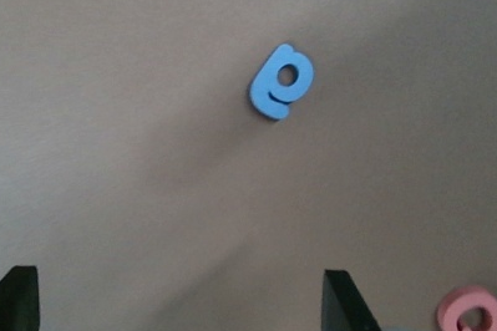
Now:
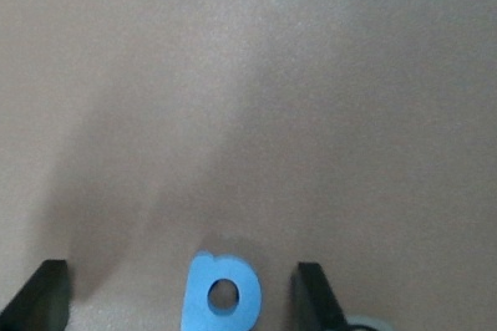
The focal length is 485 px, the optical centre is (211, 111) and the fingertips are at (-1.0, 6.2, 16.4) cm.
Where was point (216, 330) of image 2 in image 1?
[275, 91]
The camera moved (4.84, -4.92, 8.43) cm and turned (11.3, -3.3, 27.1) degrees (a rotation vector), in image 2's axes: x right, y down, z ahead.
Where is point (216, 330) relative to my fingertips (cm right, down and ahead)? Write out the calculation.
In image 1: (275, 91)
Lens distortion: small
With the camera's turn undone = (275, 91) rotated by (-11.3, 3.3, -27.1) degrees = (309, 150)
Shift in y = 150 − 330 = -180 px
Pixels from centre = 150 − 111 = 39 px
Depth = (focal length × move down − pixels from centre × move ahead) / shift = (485 × (-4.92) − 39 × 8.43) / (-180) = (-2386.2 − 328.77) / (-180) = -2714.97 / (-180) = 15.1 cm
Right of the camera = (x − centre x) × depth / focal length = (216 − 211) × 15.1 / 485 = 0.2 cm
Down from the camera = (y − centre y) × depth / focal length = (330 − 111) × 15.1 / 485 = 6.8 cm
Offset = (right, down, depth) − fingertips = (0.2, 6.8, 15.1) − (-1.0, 6.2, 16.4) = (1.2, 0.6, -1.3) cm
Between the fingers? yes
